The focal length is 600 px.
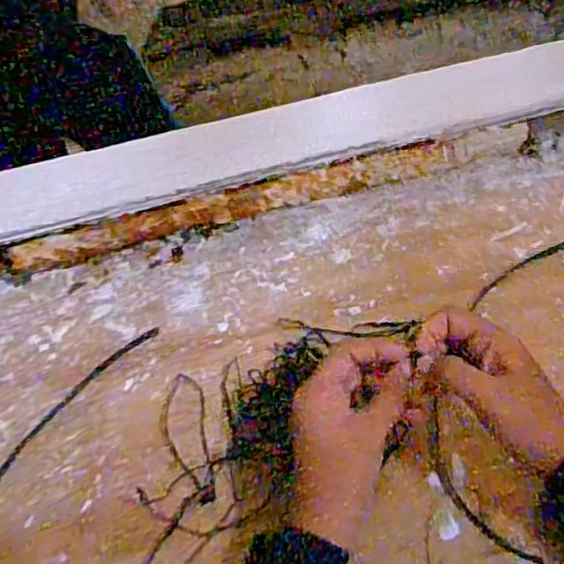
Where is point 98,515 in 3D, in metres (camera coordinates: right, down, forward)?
(-0.120, 0.154, 0.506)

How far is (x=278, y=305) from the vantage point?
0.580 meters

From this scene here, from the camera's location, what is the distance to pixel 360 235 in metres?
0.609

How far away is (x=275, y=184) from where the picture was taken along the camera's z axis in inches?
25.09

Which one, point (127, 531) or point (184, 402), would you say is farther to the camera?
point (184, 402)

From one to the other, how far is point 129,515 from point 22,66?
0.697 metres

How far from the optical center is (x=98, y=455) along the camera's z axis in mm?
535

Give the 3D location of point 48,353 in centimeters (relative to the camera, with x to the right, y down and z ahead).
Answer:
(-19.8, 5.2, 61.8)

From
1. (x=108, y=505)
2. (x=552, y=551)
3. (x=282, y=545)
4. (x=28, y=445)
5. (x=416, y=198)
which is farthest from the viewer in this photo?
(x=416, y=198)

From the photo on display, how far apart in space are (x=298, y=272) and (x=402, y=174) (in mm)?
156

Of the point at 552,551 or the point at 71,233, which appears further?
the point at 71,233

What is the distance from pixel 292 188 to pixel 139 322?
192 mm

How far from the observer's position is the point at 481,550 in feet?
1.339

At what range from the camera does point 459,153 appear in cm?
61.5

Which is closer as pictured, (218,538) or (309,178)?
(218,538)

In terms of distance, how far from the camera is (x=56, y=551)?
0.497 meters

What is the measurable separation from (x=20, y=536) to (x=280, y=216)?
325mm

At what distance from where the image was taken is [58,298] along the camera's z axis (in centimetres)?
66.1

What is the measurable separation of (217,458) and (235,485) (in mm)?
27

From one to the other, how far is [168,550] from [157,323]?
201 millimetres

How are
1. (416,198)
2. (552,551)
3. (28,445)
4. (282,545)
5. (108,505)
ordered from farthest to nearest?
(416,198) > (28,445) > (108,505) > (282,545) > (552,551)

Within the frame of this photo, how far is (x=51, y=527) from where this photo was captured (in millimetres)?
509

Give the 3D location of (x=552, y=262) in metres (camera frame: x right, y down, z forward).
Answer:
(0.252, -0.018, 0.527)
